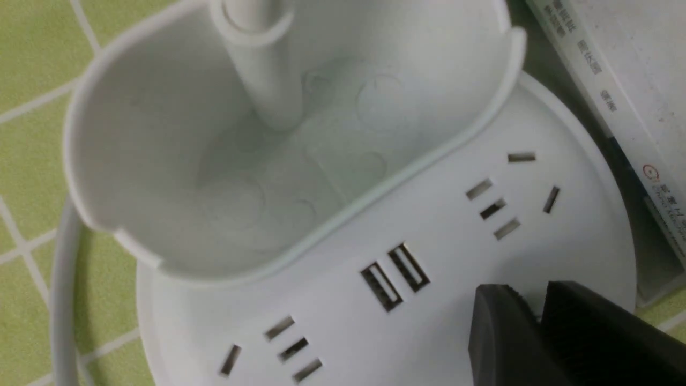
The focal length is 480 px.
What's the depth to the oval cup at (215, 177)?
Roughly 125 mm.
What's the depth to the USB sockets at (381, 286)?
Roughly 123 mm.
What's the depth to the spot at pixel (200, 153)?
Roughly 119 mm.
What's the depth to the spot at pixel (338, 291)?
Roughly 122 mm.
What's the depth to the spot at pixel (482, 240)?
Roughly 126 mm.
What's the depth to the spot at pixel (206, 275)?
Roughly 72 mm.
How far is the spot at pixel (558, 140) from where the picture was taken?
The depth is 130 mm.
